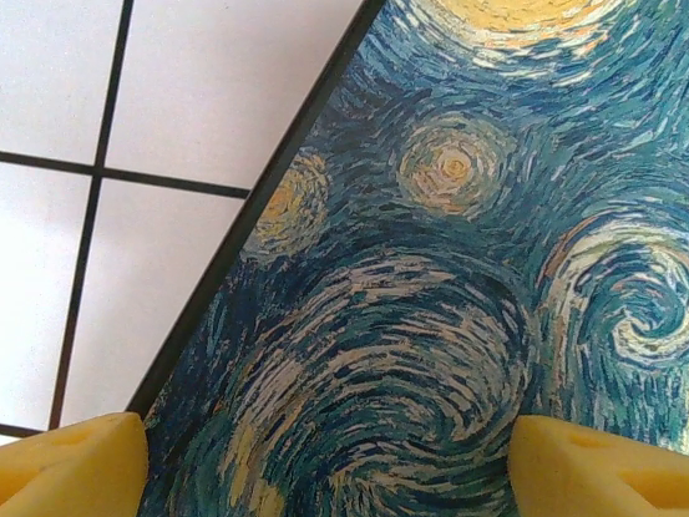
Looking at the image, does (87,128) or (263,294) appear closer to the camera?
(263,294)

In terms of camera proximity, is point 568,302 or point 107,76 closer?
point 568,302

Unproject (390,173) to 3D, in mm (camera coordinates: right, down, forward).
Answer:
(9, -17, 101)

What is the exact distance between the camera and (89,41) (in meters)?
0.181

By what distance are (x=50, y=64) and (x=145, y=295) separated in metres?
0.096

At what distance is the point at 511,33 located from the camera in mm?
103

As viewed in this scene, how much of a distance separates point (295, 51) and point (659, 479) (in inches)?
6.63

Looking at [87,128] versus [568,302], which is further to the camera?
[87,128]

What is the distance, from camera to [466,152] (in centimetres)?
10.2

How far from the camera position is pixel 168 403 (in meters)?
0.097

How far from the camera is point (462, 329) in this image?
10.1cm

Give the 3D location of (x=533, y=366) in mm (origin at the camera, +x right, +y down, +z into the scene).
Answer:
(38, 22, 101)

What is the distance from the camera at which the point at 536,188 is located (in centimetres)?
10.2

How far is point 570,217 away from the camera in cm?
10.2

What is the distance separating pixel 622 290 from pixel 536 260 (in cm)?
1.8

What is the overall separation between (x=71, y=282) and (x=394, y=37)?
0.477 ft

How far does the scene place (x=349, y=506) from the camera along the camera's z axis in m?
0.100

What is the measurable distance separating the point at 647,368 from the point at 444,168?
57 mm

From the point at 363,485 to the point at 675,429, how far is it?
0.207 feet

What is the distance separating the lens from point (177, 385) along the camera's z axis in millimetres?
97

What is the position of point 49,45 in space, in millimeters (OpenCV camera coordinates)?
(-112, -81, 181)
